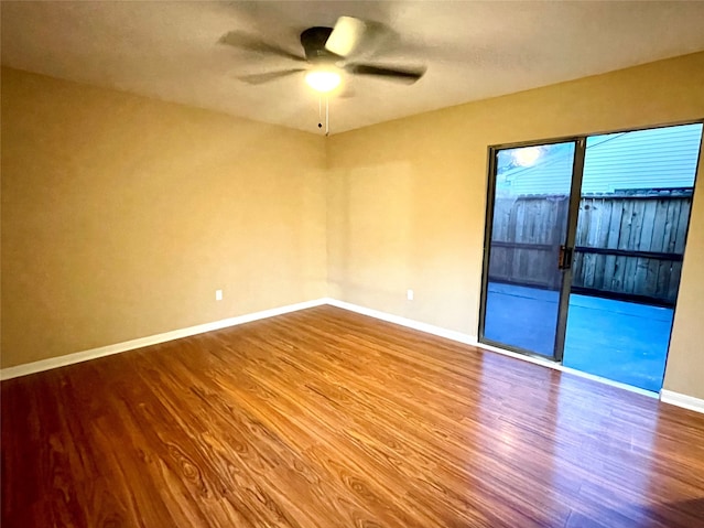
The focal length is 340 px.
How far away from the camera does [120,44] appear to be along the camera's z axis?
2.28 metres

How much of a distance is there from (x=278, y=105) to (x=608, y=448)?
3.90 m

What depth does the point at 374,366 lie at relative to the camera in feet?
10.2

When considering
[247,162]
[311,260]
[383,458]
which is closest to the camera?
[383,458]

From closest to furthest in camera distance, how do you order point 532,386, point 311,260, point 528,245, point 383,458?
point 383,458, point 532,386, point 528,245, point 311,260

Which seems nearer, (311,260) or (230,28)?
(230,28)

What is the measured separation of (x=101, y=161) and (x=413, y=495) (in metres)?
3.61

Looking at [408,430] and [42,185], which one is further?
[42,185]

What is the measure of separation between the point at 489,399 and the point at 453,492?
102cm

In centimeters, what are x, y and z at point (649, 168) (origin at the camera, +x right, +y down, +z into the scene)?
(477, -154, 546)

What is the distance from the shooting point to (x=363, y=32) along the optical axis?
76.4 inches

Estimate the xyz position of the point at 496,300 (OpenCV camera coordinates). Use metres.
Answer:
(1.52, 0.38, 3.58)

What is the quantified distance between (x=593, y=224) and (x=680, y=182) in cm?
129

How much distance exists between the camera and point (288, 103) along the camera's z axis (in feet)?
11.4

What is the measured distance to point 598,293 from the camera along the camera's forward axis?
6131 mm

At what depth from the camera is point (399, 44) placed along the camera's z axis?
2.27 metres

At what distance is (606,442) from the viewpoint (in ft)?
6.78

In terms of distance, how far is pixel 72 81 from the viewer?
2900 mm

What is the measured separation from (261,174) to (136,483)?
11.2 ft

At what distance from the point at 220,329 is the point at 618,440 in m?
3.78

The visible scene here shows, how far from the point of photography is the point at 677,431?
2.19m

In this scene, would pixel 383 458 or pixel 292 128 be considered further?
pixel 292 128

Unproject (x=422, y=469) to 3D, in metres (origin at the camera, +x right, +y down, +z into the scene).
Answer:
(0.38, 1.11, 1.84)
